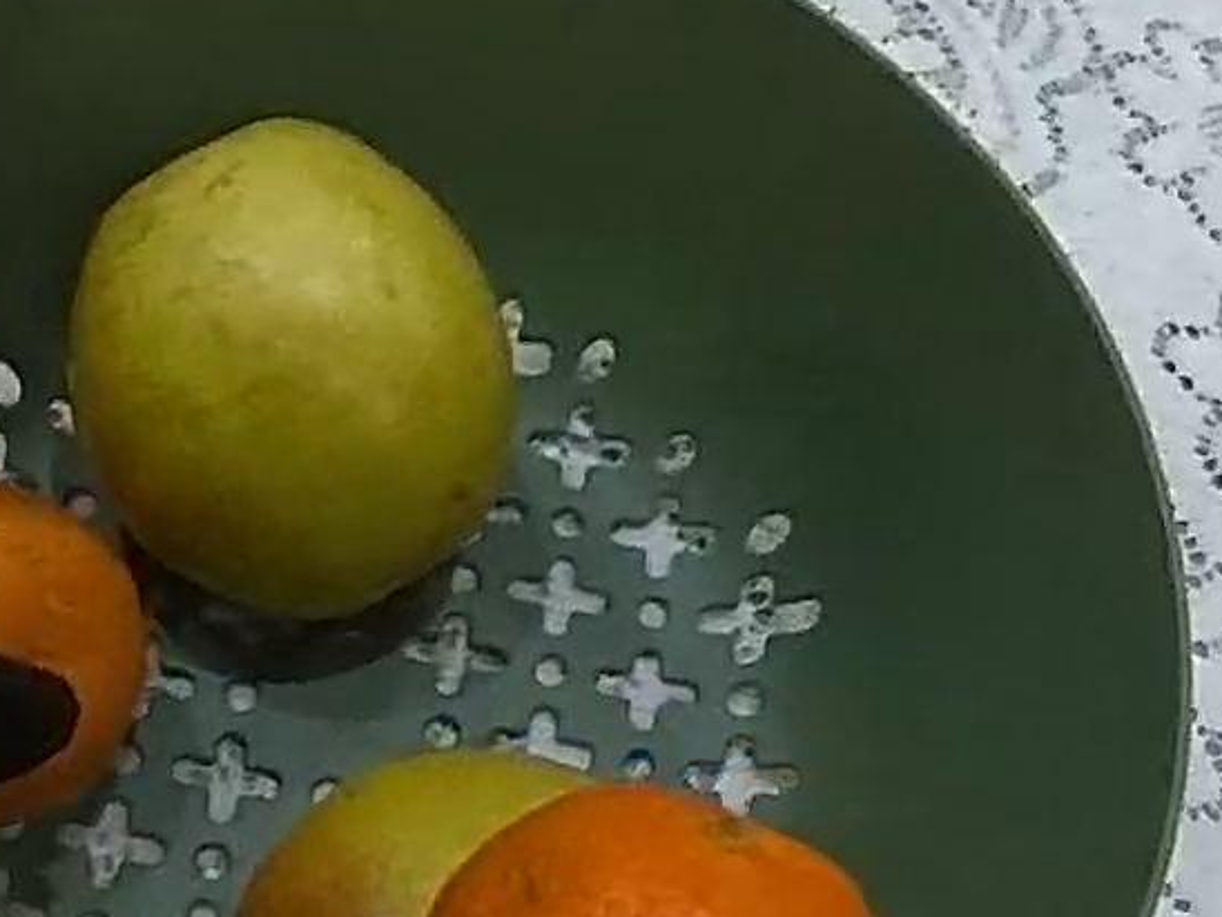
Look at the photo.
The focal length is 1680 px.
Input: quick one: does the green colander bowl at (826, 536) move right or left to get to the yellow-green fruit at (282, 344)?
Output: Left.
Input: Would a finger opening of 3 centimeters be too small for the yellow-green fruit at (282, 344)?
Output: Yes.
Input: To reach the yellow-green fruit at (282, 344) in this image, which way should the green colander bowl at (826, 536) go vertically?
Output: Up.
